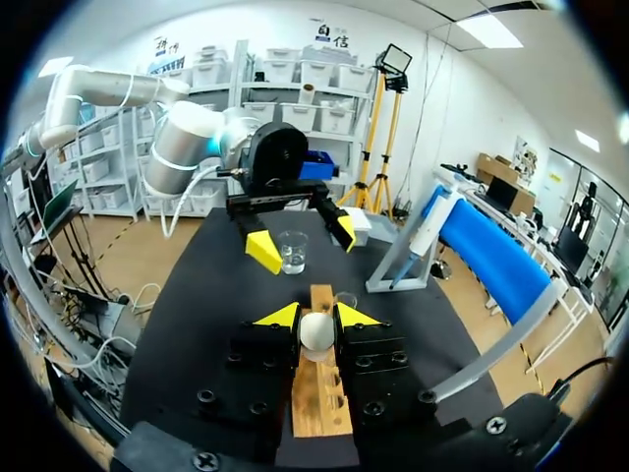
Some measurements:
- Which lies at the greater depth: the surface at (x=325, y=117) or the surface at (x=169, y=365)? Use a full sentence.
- Ranking the surface at (x=325, y=117) and the surface at (x=169, y=365) by depth, the farther comes out as the surface at (x=325, y=117).
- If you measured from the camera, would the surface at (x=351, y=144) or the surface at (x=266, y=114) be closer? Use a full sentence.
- Of the two, the surface at (x=351, y=144) and the surface at (x=266, y=114), the one nearest the camera is the surface at (x=266, y=114).
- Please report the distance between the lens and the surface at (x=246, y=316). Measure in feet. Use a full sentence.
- The depth of the surface at (x=246, y=316) is 1.2 feet.
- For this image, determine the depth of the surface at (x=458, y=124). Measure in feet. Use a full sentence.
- In this image, the depth of the surface at (x=458, y=124) is roughly 7.0 feet.
